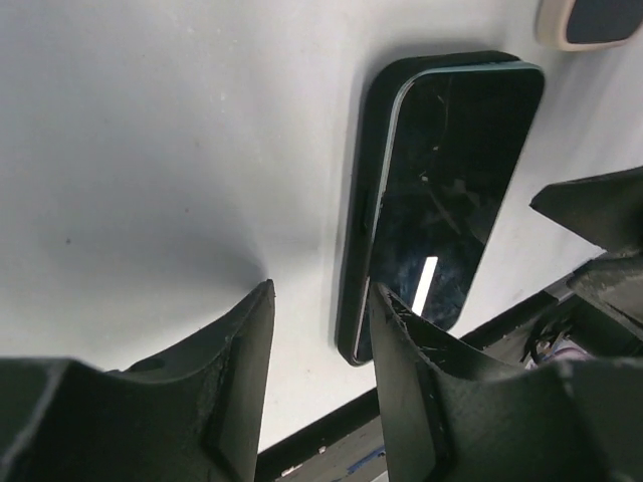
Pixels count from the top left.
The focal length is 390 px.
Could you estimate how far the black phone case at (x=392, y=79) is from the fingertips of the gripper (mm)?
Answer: approx. 78 millimetres
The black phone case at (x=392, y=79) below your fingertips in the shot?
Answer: no
